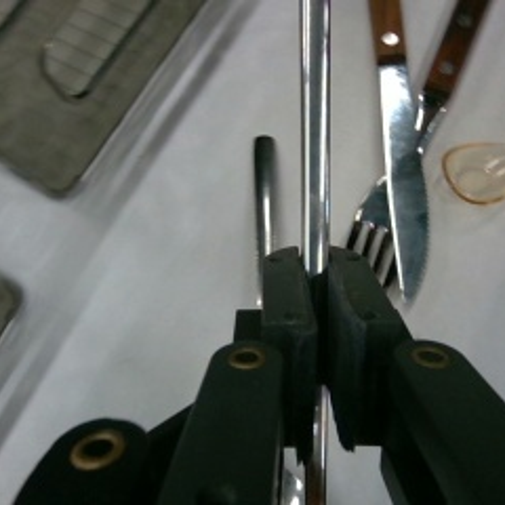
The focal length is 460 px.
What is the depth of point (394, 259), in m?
0.185
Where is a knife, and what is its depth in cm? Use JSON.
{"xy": [411, 123], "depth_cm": 19.5}
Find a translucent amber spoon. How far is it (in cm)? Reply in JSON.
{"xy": [489, 169], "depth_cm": 19.3}
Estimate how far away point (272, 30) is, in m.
0.222
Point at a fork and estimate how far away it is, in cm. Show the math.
Pixel: (371, 243)
Edges: (351, 236), (390, 231)
Span in the image = sqrt((390 - 351)^2 + (236 - 231)^2) = 39 px
Physical span: about 1.6 cm
Depth = focal length * physical span / span in the image = 460 * 1.6 / 39 = 18.9 cm
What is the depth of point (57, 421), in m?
0.180
